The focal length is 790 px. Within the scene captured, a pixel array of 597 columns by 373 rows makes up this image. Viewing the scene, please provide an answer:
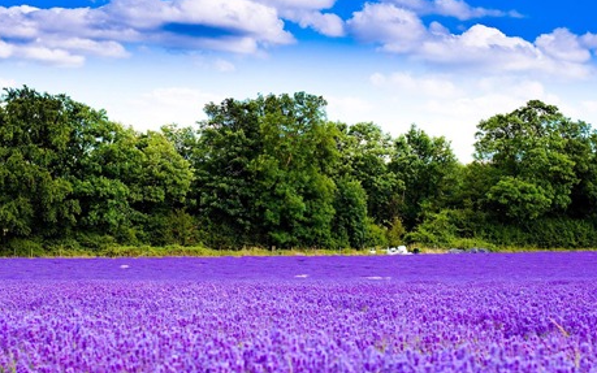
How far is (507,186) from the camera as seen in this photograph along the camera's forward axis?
38.4 m

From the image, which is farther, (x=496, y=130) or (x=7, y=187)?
(x=496, y=130)

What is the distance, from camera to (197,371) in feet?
8.03

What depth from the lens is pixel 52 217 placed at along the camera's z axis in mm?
31070

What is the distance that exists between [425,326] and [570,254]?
1145 inches

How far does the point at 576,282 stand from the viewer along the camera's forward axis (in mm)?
9692

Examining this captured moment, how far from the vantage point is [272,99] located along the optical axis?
39.8 m

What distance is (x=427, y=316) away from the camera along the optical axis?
4.50 m

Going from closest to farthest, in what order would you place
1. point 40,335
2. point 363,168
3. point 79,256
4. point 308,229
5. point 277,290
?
1. point 40,335
2. point 277,290
3. point 79,256
4. point 308,229
5. point 363,168

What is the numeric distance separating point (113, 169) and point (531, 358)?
32.1 m

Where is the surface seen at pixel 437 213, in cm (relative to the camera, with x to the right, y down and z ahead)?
(758, 148, 4321)

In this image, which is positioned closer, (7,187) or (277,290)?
(277,290)

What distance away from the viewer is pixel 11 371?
120 inches

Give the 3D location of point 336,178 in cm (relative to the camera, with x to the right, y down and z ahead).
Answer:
(198, -42, 4154)

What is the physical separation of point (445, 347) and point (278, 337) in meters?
0.64

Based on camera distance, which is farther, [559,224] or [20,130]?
[559,224]

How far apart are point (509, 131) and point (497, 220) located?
5.38 metres

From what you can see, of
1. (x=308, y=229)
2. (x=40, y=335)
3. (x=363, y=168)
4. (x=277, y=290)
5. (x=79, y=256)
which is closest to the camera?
(x=40, y=335)

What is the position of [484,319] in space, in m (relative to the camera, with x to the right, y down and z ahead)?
(1.07, 0.76, 4.57)

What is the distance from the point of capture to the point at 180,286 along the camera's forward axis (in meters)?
8.19

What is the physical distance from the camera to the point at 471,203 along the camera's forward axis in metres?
41.4

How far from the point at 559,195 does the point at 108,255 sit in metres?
21.9

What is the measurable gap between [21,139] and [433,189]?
1070 inches
